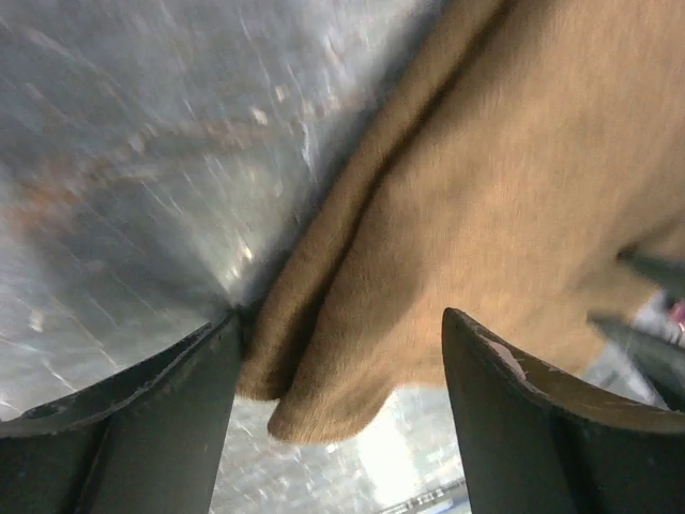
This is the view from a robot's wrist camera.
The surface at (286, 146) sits 114 millimeters from the camera.
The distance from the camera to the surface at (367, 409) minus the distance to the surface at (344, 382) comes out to 24 millimeters.
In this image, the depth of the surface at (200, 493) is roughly 106 millimeters.
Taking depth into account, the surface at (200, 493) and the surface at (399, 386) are 123 millimeters apart.
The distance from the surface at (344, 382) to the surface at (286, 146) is 82 millimeters.
